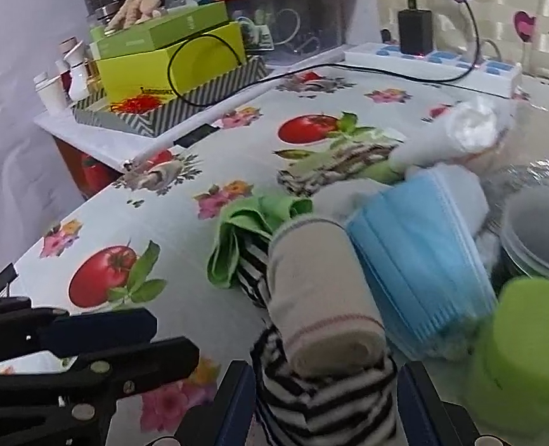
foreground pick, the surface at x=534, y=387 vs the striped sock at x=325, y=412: the surface at x=534, y=387
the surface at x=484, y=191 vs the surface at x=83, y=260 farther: the surface at x=83, y=260
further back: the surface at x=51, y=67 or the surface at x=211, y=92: the surface at x=51, y=67
